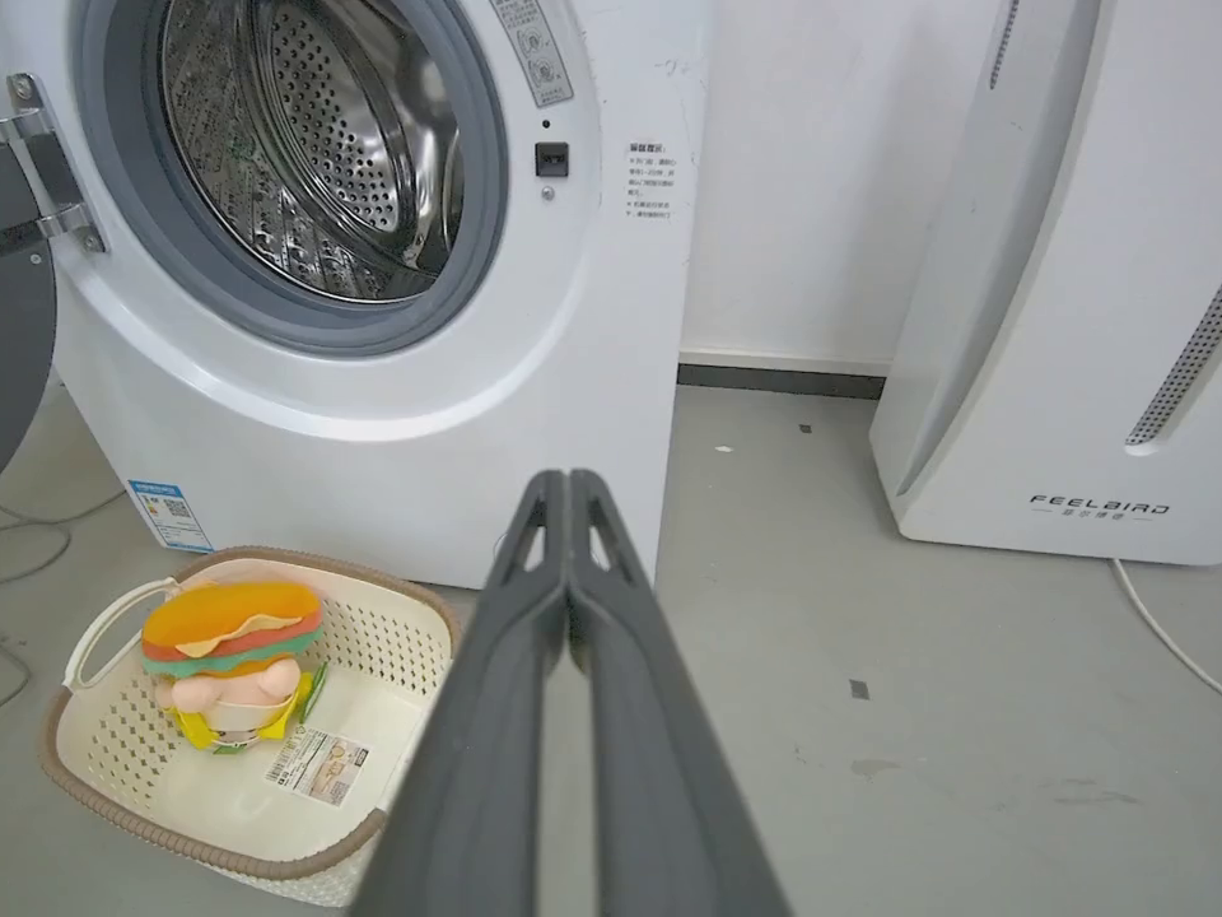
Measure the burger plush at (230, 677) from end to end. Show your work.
Physical size ≈ 14.8 cm
Edges: (230, 583), (230, 744)
Size in pixels = 744 - 583 = 161 px
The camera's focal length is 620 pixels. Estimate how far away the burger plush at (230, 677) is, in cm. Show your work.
Depth = focal length · physical size / size in pixels = 620 · 14.8 / 161 = 57.0 cm
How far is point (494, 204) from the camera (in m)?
0.452
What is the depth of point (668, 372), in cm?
48.8
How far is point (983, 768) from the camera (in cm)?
56.1
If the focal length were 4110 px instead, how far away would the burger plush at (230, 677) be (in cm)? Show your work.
Depth = focal length · physical size / size in pixels = 4110 · 14.8 / 161 = 377.8 cm
